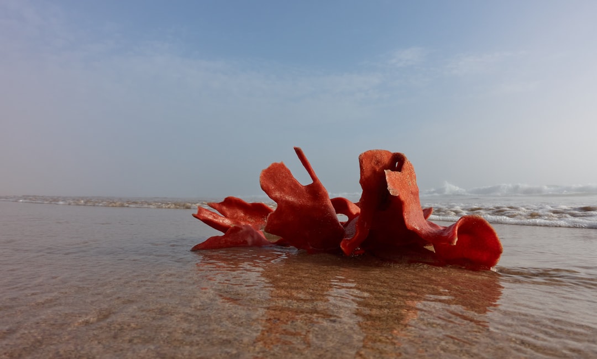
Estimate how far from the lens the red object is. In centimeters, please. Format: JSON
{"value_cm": 42.5}

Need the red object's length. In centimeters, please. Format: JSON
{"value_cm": 28.0}

